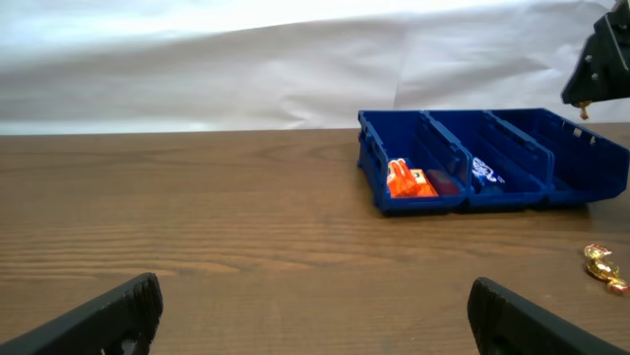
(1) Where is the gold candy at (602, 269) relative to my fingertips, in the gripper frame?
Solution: Right by 10.9 inches, down by 5.6 inches, forward by 7.2 inches.
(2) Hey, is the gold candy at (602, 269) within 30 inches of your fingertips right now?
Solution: Yes.
